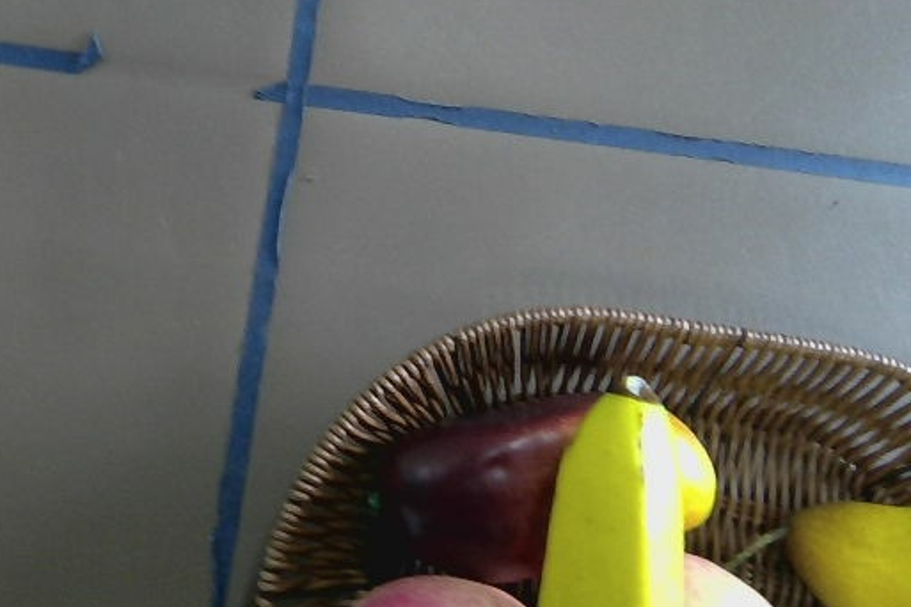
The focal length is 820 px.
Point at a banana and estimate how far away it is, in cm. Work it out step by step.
Location: (613, 563)
Endpoints: (549, 532), (682, 532)
Apparent size = 682 − 549 = 133 px
Actual size ≈ 3.9 cm
Distance = focal length × actual size / apparent size = 820 × 3.9 / 133 = 24.0 cm
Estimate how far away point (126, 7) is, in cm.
35.9
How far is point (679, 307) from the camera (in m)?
0.353
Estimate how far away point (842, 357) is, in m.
0.306
